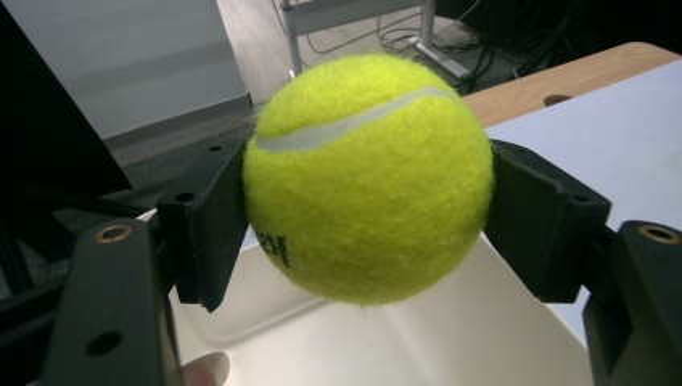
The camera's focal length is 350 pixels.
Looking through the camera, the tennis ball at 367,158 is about 8.0 centimetres away.
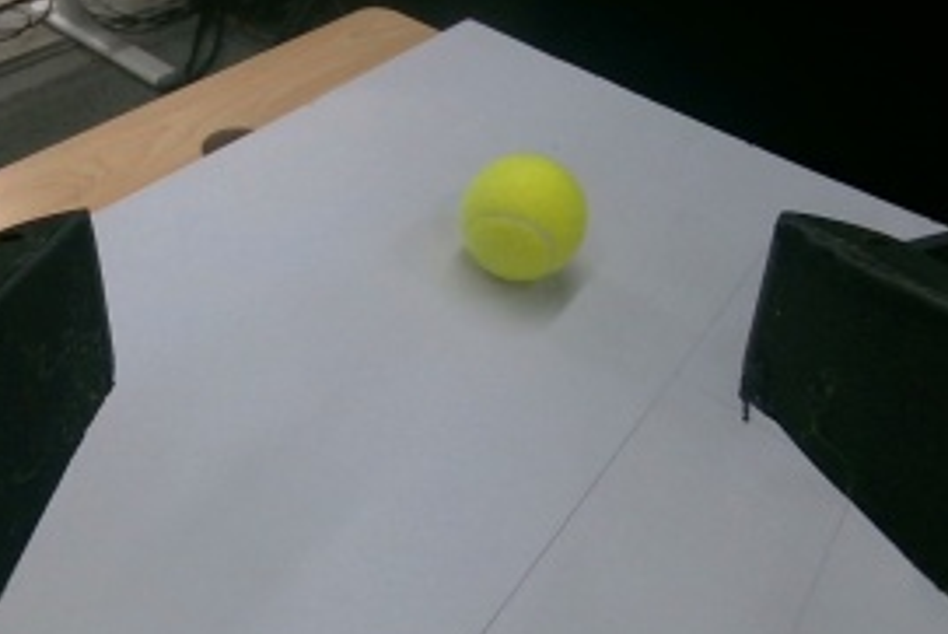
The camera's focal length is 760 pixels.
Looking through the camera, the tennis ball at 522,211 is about 37.8 centimetres away.
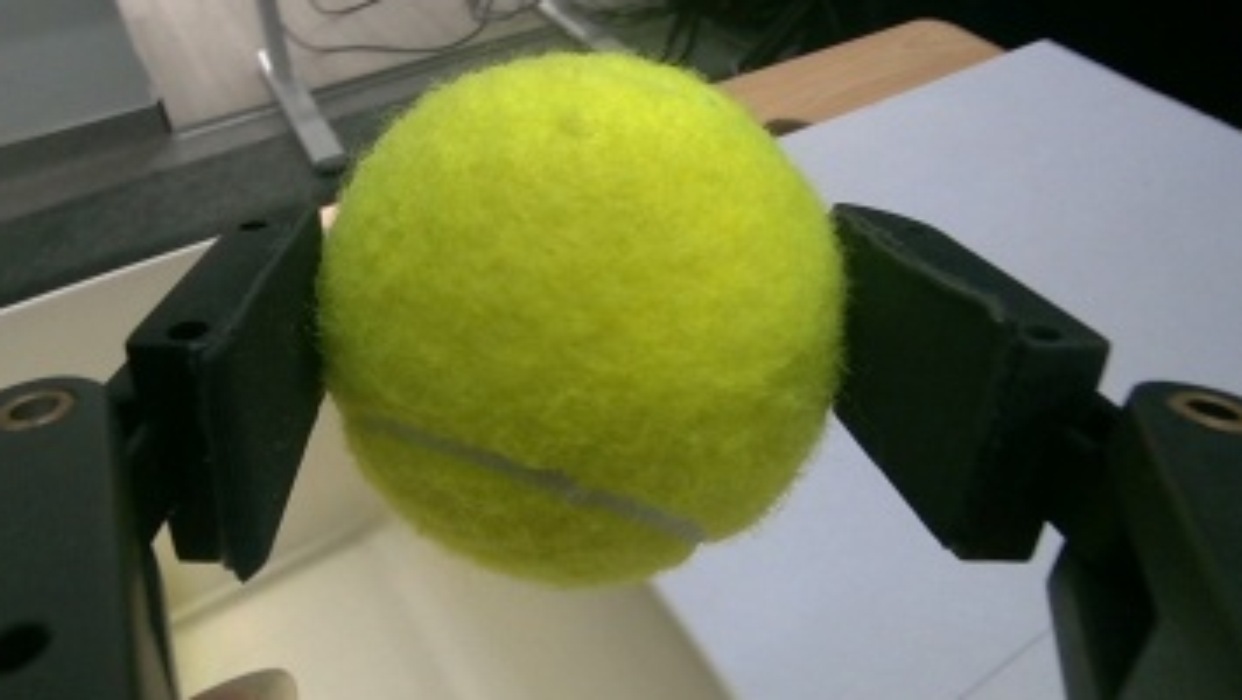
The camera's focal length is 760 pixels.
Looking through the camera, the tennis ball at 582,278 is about 8.5 centimetres away.
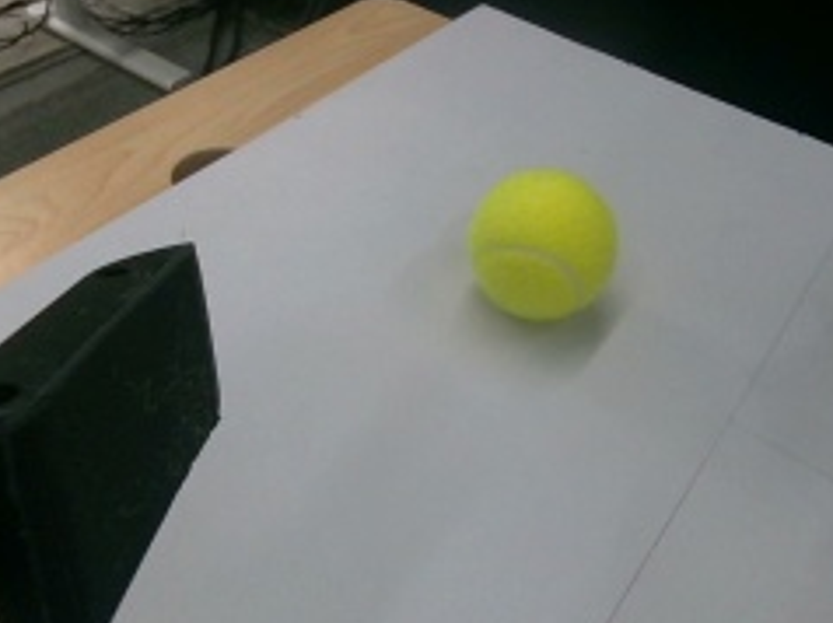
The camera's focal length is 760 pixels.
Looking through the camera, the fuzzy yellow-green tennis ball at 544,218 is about 31.3 centimetres away.
